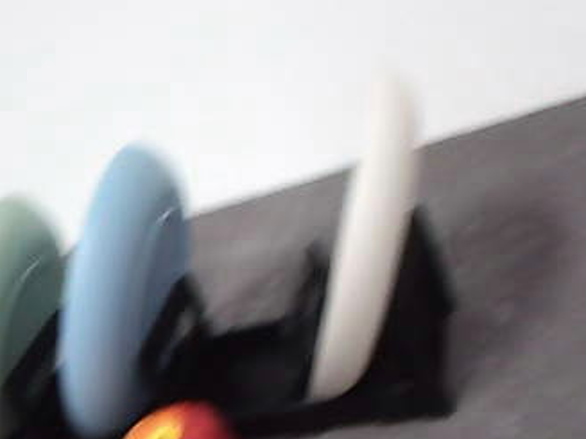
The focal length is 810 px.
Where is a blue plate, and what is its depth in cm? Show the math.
Location: (129, 258)
Endpoints: (79, 434), (159, 161)
Size in pixels = √((159 - 79)² + (434 - 161)²) = 284 px
Actual size ≈ 17.3 cm
Depth = focal length · actual size / size in pixels = 810 · 17.3 / 284 = 49.3 cm
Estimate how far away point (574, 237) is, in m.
0.541
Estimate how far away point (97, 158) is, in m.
0.860
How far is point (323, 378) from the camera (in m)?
0.433
